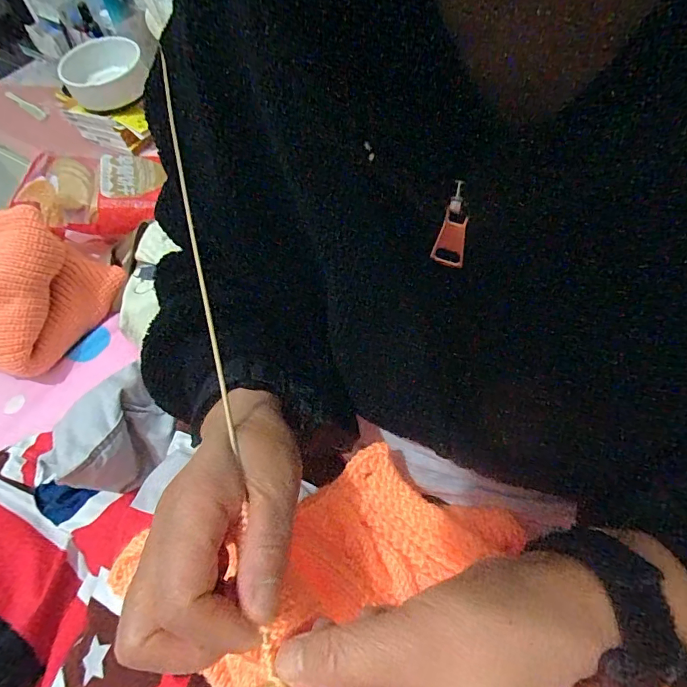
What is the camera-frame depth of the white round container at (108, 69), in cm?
85.3
